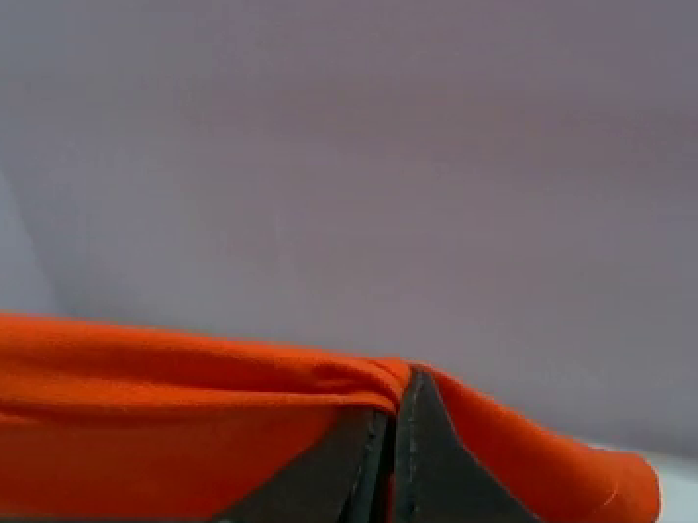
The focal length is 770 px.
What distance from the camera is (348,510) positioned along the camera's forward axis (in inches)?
3.20

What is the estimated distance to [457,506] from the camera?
8.1 cm

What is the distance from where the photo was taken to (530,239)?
72.3cm

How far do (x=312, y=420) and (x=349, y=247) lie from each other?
690 mm

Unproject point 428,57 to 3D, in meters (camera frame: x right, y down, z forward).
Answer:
(0.070, -0.176, 0.673)

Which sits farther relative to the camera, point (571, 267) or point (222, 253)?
point (222, 253)

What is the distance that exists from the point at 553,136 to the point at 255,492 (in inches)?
24.28

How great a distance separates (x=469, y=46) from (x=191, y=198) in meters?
0.381

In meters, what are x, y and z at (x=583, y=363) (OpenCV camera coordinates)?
(0.242, 0.105, 0.771)

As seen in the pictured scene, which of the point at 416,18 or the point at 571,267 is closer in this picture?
the point at 416,18

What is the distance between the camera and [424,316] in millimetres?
830

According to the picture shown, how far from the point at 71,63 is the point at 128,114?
3.05 inches

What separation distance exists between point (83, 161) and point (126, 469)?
0.838 meters

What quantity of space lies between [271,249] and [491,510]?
31.69 inches

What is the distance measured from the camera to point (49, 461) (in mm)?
155

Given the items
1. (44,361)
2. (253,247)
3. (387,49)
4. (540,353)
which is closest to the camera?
(44,361)

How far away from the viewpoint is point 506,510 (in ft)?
0.261

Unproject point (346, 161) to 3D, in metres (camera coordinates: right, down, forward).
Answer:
(-0.001, -0.098, 0.769)

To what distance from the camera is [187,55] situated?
787 millimetres

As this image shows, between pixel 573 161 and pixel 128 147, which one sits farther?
pixel 128 147

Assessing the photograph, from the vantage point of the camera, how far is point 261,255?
2.915 ft

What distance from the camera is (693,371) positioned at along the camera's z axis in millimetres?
717

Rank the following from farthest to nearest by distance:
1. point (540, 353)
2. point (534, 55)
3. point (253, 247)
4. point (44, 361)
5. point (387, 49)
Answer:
1. point (253, 247)
2. point (540, 353)
3. point (387, 49)
4. point (534, 55)
5. point (44, 361)
